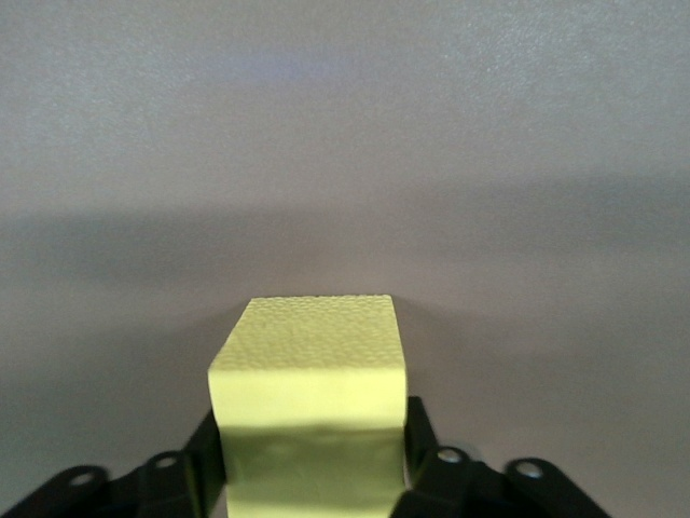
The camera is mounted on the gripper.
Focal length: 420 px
The Euclidean distance from the gripper fingertips to the yellow block located at (311, 399) is 4.6 centimeters.
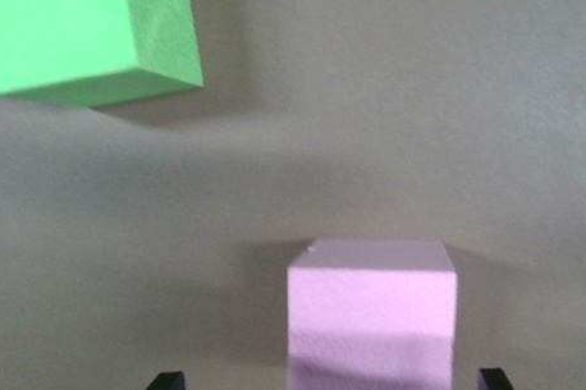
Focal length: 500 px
The Euclidean distance from the gripper fingertips to the pink block is 2.1 centimeters.
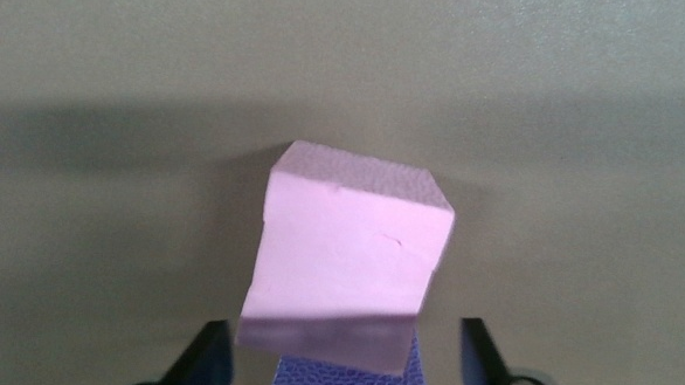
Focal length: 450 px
The Euclidean distance from the gripper fingertips to the pink block is 4.6 centimeters.
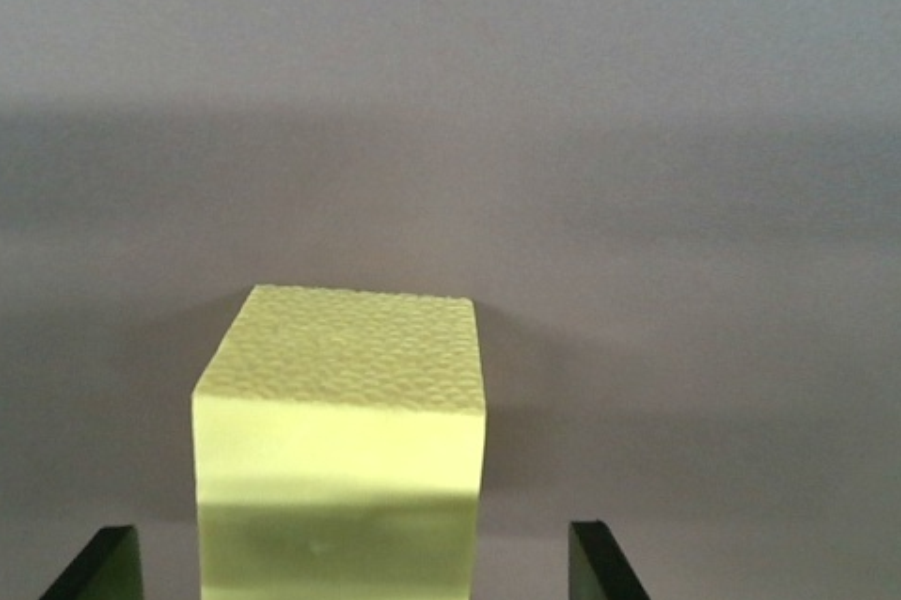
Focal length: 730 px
The Euclidean distance from the gripper fingertips to the yellow cube is 3.9 centimeters.
